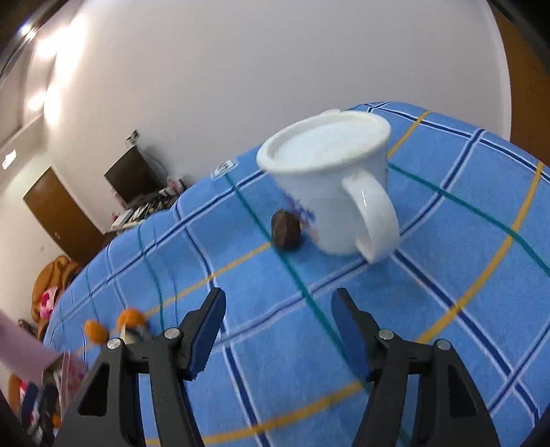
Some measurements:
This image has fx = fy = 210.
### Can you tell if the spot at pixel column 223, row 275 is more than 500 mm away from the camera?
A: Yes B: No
B

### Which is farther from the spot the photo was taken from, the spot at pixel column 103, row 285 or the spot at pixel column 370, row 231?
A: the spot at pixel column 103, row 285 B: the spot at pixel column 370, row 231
A

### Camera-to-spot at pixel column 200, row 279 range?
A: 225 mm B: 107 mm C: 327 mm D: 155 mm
A

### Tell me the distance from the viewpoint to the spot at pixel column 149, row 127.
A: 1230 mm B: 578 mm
A

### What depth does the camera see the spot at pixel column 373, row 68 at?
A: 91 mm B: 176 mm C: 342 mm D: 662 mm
D

